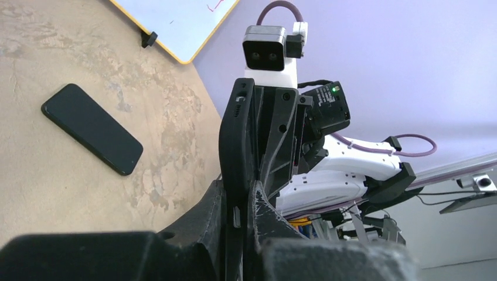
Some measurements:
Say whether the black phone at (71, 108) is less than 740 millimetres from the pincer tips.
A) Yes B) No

A

